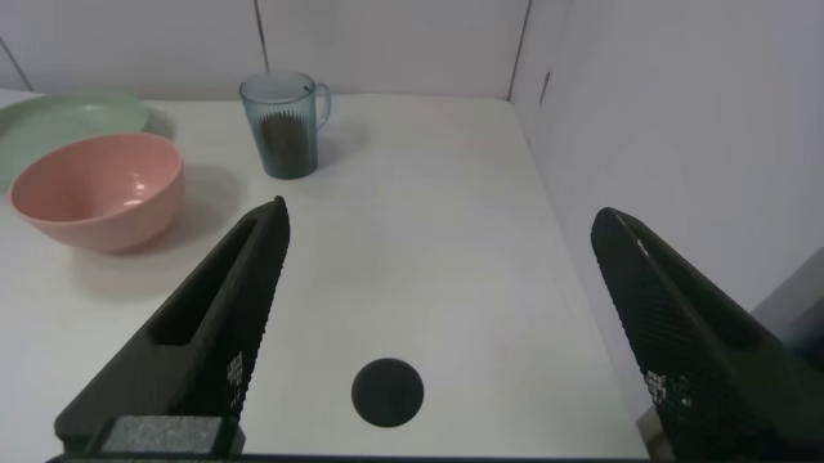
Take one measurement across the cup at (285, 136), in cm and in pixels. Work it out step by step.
True size ≈ 13.3 cm
Endpoints: (285, 71), (285, 178)
Size in pixels = 178 - 71 = 107 px
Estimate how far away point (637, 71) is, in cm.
35.2
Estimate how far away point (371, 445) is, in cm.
31.6
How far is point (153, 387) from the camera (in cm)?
6.8
